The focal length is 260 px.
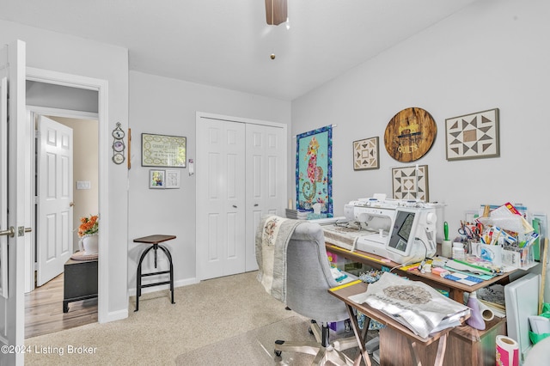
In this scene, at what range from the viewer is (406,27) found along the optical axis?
2.16 meters

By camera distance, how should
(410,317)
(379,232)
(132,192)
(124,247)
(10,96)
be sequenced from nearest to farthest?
(410,317) → (10,96) → (379,232) → (124,247) → (132,192)

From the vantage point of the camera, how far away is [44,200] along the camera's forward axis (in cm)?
311

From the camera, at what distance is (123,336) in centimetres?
211

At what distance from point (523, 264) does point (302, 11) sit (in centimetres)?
219

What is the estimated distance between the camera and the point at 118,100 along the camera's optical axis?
7.91ft

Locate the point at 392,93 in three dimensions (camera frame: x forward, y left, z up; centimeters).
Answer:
(245, -111, 85)

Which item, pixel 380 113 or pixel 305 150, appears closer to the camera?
pixel 380 113

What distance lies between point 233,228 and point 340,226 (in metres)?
1.71

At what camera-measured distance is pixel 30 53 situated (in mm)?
2119

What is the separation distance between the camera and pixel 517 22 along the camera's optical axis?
5.47 ft

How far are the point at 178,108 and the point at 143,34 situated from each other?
40.0 inches

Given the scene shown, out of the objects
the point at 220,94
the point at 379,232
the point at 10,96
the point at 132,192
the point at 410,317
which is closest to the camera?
the point at 410,317

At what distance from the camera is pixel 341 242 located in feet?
6.40

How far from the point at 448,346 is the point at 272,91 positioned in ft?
10.6

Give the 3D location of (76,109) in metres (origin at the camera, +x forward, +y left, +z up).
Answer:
(2.93, 2.25, 0.83)

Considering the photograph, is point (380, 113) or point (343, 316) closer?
point (343, 316)

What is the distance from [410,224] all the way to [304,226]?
67 centimetres

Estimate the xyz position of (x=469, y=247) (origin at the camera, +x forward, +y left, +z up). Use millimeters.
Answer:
(1691, -1270, -423)

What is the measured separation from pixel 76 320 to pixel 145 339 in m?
0.83

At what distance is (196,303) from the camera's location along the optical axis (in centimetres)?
269

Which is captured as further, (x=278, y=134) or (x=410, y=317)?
(x=278, y=134)

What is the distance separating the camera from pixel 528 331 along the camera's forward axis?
4.69 feet
